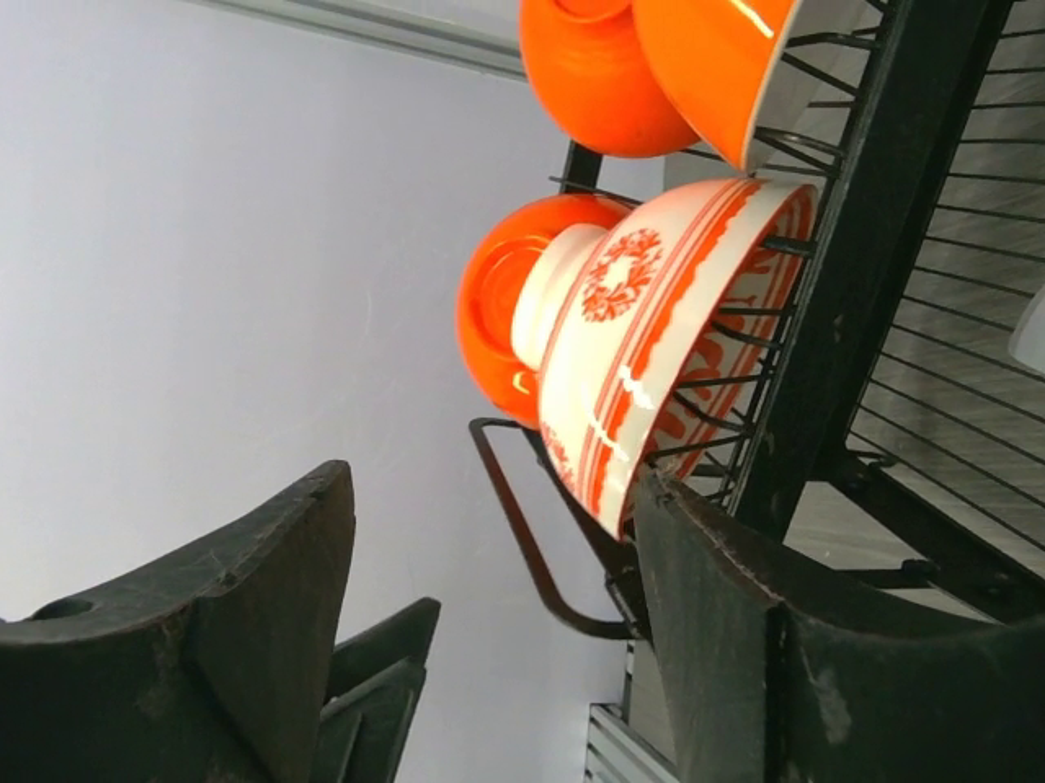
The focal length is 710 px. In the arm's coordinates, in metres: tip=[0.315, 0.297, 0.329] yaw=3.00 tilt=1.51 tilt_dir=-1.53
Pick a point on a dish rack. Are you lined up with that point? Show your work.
Dish rack: pixel (1018, 118)
Where the gripper would land if lowered straight down: right of the image
Offset right in the image ≈ -0.031 m
Offset up in the image ≈ 0.258 m
Image right, in the arm's axes = (cos(yaw), sin(yaw)) = (cos(3.00), sin(3.00)) = (-0.990, 0.141)
Image up, in the arm's axes = (-sin(yaw), cos(yaw)) = (-0.141, -0.990)
Move = offset right * image right + offset up * image up = -0.031 * (-0.990, 0.141) + 0.258 * (-0.141, -0.990) = (-0.006, -0.260) m
New position = tip + move = (0.315, 0.297) + (-0.006, -0.260) = (0.309, 0.037) m
Distance to move = sqrt((-0.006)^2 + (-0.260)^2) = 0.260 m
Lined up (within 0.02 m)? 0.260 >= 0.02, so no
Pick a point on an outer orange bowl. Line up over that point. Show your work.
Outer orange bowl: pixel (600, 93)
Where the gripper would land if lowered straight down: right of the image
Offset right in the image ≈ -0.021 m
Offset up in the image ≈ 0.169 m
Image right, in the arm's axes = (cos(yaw), sin(yaw)) = (cos(3.00), sin(3.00)) = (-0.990, 0.141)
Image up, in the arm's axes = (-sin(yaw), cos(yaw)) = (-0.141, -0.990)
Move = offset right * image right + offset up * image up = -0.021 * (-0.990, 0.141) + 0.169 * (-0.141, -0.990) = (-0.003, -0.170) m
New position = tip + move = (0.315, 0.297) + (-0.003, -0.170) = (0.312, 0.127) m
Distance to move = sqrt((-0.003)^2 + (-0.170)^2) = 0.170 m
Already lined up (within 0.02 m)? 0.170 >= 0.02, so no
